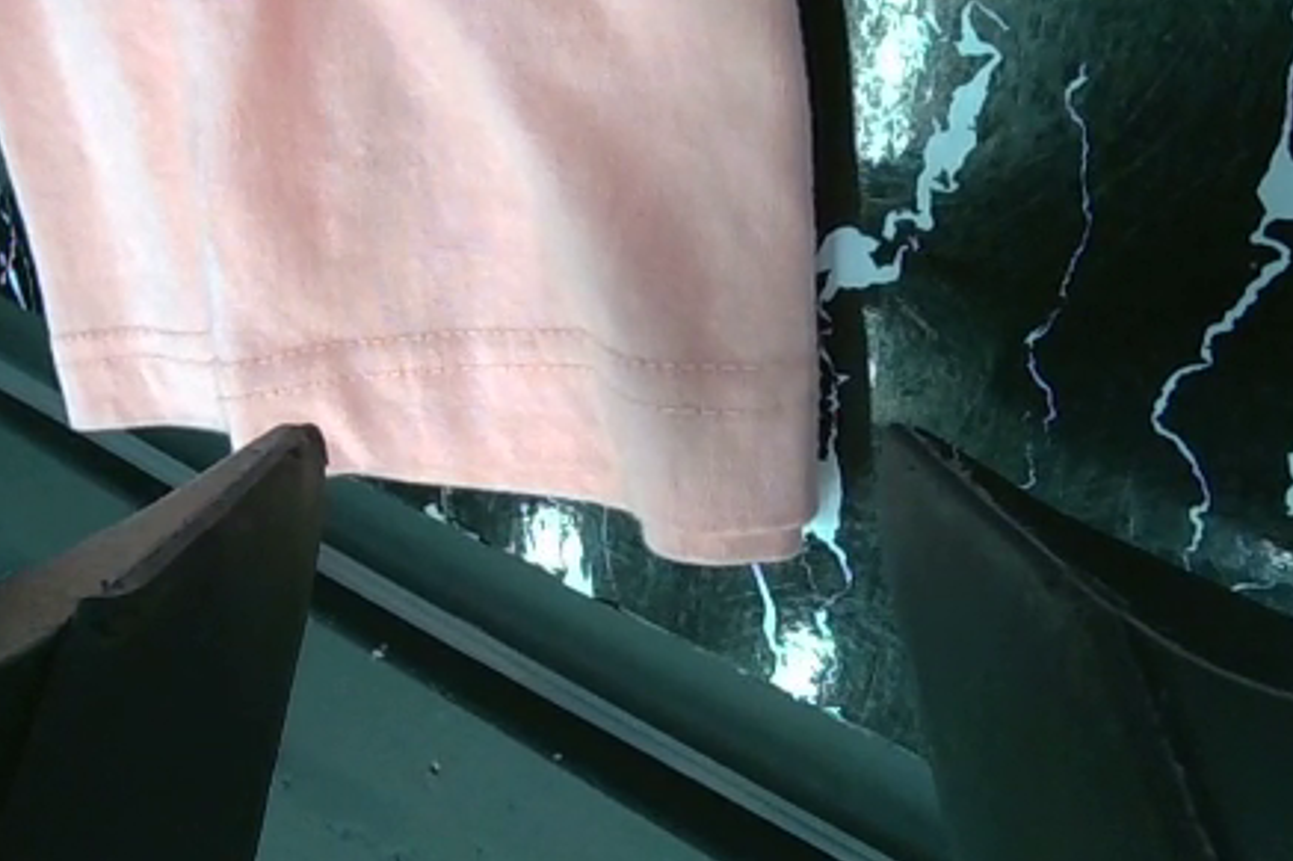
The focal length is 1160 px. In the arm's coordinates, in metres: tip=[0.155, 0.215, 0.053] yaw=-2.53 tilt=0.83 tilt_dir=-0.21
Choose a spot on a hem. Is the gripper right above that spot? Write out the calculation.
Hem: at (436, 409)
Spot straight below the gripper: (691, 403)
Gap right in the image ~ -0.059 m
Gap up in the image ~ -0.016 m
Image right, in the arm's axes = (cos(yaw), sin(yaw)) = (cos(-2.53), sin(-2.53)) = (-0.819, -0.574)
Image up, in the arm's axes = (-sin(yaw), cos(yaw)) = (0.574, -0.819)
Move = gap right * image right + gap up * image up = -0.059 * (-0.819, -0.574) + (-0.016) * (0.574, -0.819) = (0.039, 0.047) m
Target = tip + move = (0.155, 0.215) + (0.039, 0.047) = (0.194, 0.262) m
Distance to move = sqrt(0.039**2 + 0.047**2) = 0.061 m
Lined up (within 0.02 m)? 0.061 >= 0.02, so no
